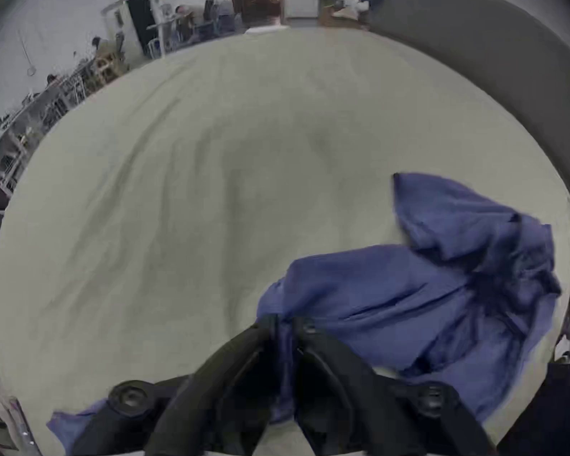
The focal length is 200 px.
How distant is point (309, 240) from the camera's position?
17.1 centimetres

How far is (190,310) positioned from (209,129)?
0.755 ft

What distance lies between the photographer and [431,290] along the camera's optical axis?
5.77 inches

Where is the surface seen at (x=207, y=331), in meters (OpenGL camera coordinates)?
(-0.059, -0.080, -0.137)

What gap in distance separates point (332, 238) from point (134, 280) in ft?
0.610

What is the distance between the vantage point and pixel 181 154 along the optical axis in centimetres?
22.8

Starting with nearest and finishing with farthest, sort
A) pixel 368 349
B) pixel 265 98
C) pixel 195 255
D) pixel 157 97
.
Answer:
1. pixel 368 349
2. pixel 195 255
3. pixel 265 98
4. pixel 157 97

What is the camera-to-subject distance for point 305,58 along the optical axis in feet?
1.298

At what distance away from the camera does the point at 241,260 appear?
164 mm

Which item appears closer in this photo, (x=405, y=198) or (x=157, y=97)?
(x=405, y=198)

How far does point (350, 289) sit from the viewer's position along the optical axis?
0.151 m

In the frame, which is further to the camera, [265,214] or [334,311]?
[265,214]

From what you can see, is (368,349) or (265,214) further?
(265,214)

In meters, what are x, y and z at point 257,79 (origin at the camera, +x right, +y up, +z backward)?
(-0.052, 0.288, -0.327)

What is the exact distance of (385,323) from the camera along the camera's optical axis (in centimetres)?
14.0

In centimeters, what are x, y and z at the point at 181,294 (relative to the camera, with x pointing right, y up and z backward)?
(-8.5, -5.6, -15.0)

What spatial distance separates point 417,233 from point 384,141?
131 mm

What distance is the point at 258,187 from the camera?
19.8 cm

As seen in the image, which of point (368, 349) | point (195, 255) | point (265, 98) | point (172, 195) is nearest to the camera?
point (368, 349)

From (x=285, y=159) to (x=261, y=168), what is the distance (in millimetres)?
28

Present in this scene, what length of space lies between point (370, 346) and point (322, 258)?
0.080m

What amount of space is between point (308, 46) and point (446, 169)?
1.908 feet

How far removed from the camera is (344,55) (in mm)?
419
